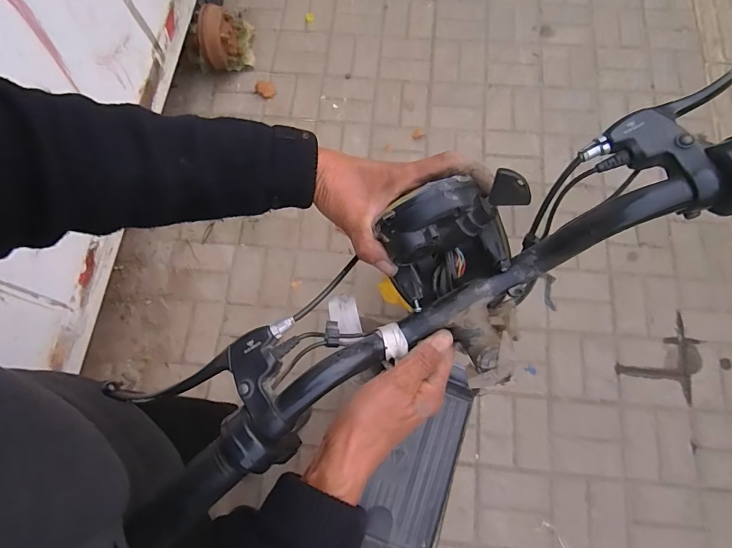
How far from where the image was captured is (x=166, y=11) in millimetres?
1278

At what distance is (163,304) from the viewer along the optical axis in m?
1.386

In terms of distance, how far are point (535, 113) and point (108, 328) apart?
5.387 feet

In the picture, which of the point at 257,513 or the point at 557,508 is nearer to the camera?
the point at 257,513

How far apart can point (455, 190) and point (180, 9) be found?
4.796 feet

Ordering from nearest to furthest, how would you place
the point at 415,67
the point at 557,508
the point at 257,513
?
the point at 257,513 → the point at 557,508 → the point at 415,67

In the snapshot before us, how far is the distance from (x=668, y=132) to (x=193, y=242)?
141.7 cm

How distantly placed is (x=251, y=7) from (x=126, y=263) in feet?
3.841

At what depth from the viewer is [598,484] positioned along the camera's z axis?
3.772ft

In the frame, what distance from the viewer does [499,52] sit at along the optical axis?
1.644 metres

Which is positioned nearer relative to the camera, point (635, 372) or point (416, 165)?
point (416, 165)

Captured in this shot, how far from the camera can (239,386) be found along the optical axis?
0.306 metres

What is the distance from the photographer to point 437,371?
0.337 metres

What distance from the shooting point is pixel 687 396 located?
48.35 inches

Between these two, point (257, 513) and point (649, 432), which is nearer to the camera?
point (257, 513)

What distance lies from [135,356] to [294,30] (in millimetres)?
1385

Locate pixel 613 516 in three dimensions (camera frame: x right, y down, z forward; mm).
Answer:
(667, 655, 1133)

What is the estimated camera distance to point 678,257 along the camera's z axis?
138.1 cm

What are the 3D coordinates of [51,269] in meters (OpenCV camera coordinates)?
(-0.709, -0.009, 0.949)

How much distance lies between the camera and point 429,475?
0.902m

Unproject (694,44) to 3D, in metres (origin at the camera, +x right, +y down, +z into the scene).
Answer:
(1.327, -0.925, 1.697)

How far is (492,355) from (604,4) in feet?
6.619

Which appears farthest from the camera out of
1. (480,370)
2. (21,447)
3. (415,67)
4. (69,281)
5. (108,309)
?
(415,67)
